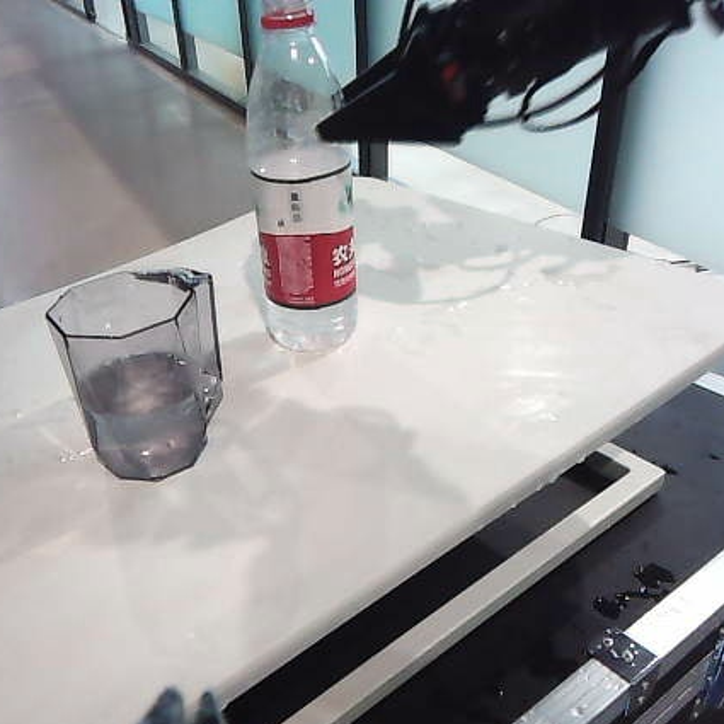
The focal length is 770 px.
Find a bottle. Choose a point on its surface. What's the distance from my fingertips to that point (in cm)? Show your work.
Where the fingertips would meet: pixel (187, 720), depth ≈ 9.5 cm
Bottle: pixel (300, 171), depth ≈ 48.0 cm
Ahead = object depth - fingertip depth = 48.0 - 9.5 = 38.5 cm
Right of the fingertips ≈ 3.2 cm
Down from the fingertips ≈ -18.7 cm
Distance = √(ahead² + right² + down²) = √(38.5² + 3.2² + (-18.7)²) = 42.9 cm
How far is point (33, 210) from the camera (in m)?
2.76
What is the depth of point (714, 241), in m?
1.28
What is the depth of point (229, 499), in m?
0.43
